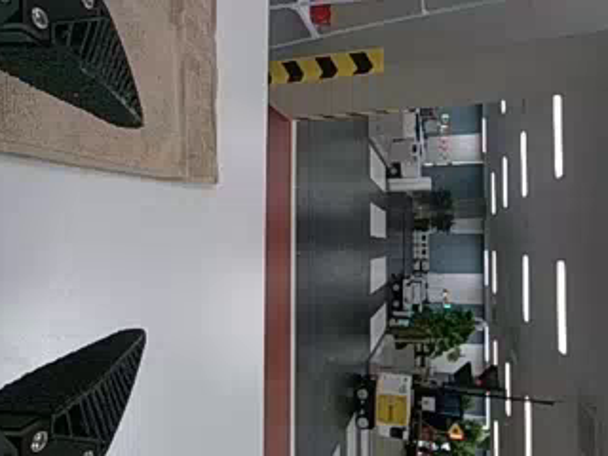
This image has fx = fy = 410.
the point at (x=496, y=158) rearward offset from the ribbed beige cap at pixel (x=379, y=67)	Not in this picture.
depth of the point at (x=365, y=301)	618 centimeters.
